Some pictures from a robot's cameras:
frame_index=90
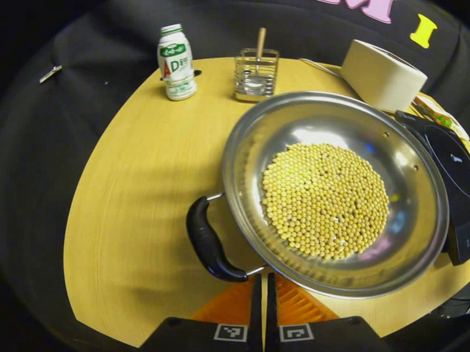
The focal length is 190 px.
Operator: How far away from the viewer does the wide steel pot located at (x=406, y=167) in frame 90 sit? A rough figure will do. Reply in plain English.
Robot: Relative to the camera, the wide steel pot located at (x=406, y=167) in frame 90 sits at a depth of 20 centimetres.
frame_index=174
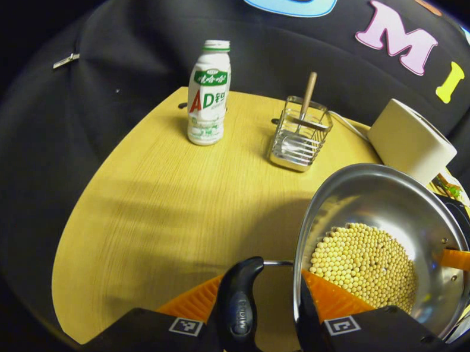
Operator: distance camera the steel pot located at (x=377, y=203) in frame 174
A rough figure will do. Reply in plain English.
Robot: The steel pot located at (x=377, y=203) in frame 174 has a depth from the camera of 19 centimetres.
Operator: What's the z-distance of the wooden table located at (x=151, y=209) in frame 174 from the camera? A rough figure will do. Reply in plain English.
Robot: The image puts the wooden table located at (x=151, y=209) in frame 174 at a depth of 22 centimetres.
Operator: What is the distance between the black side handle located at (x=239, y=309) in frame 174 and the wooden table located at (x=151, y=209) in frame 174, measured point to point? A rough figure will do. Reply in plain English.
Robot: The black side handle located at (x=239, y=309) in frame 174 and the wooden table located at (x=151, y=209) in frame 174 are 18 centimetres apart.
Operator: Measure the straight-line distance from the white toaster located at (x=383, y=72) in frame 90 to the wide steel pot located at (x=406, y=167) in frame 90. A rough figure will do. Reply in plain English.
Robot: Between the white toaster located at (x=383, y=72) in frame 90 and the wide steel pot located at (x=406, y=167) in frame 90, the distance is 25 centimetres.
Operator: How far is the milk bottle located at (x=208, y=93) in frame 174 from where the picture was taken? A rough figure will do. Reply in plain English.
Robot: The image puts the milk bottle located at (x=208, y=93) in frame 174 at a depth of 25 centimetres.
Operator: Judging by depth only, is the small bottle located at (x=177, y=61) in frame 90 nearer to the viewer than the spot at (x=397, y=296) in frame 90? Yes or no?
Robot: no
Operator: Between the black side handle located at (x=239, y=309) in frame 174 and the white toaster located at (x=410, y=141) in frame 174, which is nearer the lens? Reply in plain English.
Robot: Out of the white toaster located at (x=410, y=141) in frame 174 and the black side handle located at (x=239, y=309) in frame 174, closest to the camera is the black side handle.
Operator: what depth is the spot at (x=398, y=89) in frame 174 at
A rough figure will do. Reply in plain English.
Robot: From where the picture was taken, the spot at (x=398, y=89) in frame 174 is about 46 centimetres away.
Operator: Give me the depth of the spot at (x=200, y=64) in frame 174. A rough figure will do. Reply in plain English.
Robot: The spot at (x=200, y=64) in frame 174 has a depth from the camera of 22 centimetres.
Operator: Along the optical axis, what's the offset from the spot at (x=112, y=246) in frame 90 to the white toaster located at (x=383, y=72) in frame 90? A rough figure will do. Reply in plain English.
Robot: The depth of the white toaster located at (x=383, y=72) in frame 90 exceeds that of the spot at (x=112, y=246) in frame 90 by 6 centimetres.
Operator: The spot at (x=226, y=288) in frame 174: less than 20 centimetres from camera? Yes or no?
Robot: yes
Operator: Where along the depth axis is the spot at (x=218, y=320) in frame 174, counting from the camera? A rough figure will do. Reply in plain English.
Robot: Along the camera's viewing axis, the spot at (x=218, y=320) in frame 174 is 7 centimetres out.
